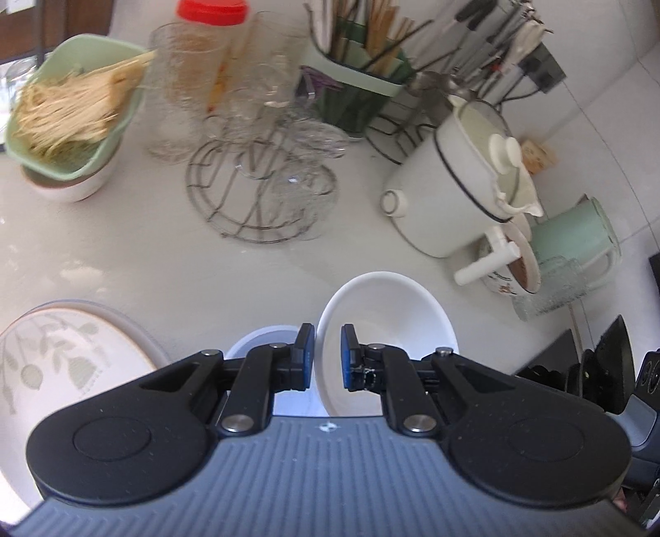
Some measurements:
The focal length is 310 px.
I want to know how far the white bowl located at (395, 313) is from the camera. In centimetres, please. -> 21.1
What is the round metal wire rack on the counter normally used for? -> It is normally used for holding items such as glasses or hot pots off the counter.
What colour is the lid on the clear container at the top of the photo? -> Red
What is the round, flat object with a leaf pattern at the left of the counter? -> A plate
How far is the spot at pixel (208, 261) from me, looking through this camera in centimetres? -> 30.3
